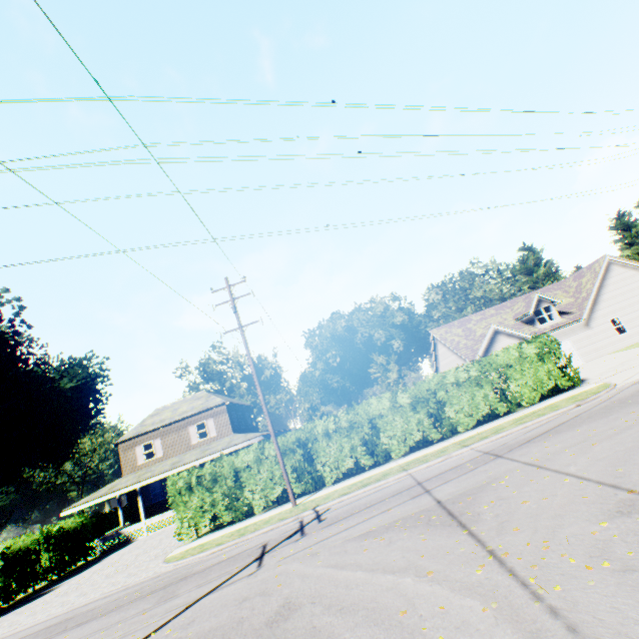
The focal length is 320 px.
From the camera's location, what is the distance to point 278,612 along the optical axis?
6.04 meters

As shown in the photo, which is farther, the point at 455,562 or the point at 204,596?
the point at 204,596

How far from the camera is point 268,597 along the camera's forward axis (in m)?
6.81

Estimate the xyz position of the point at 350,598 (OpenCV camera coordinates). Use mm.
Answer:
(535, 4889, 5590)

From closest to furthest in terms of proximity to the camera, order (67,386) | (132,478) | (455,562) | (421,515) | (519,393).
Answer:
(455,562)
(421,515)
(519,393)
(132,478)
(67,386)

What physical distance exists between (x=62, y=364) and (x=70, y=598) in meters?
35.3

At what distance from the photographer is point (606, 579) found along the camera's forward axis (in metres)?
3.89

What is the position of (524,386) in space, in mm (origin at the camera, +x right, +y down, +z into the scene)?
(10767, 3541, 16833)

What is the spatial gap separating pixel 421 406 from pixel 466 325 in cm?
1838

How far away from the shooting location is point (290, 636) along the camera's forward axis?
16.9ft

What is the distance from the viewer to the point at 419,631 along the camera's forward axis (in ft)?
13.8

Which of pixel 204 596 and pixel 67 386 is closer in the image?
pixel 204 596

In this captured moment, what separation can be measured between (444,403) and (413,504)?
28.1ft

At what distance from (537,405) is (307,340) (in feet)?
190

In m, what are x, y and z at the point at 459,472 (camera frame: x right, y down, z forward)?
(4.54, 4.99, 10.40)

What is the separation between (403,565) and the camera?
6000 mm

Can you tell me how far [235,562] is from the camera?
32.9ft

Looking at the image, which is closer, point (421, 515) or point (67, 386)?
point (421, 515)

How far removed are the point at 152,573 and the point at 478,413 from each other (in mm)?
16040

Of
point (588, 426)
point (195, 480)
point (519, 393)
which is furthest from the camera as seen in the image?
point (519, 393)

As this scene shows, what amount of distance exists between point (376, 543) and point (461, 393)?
11.4 meters

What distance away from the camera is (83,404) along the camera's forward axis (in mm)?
41603

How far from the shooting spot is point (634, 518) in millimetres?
4801
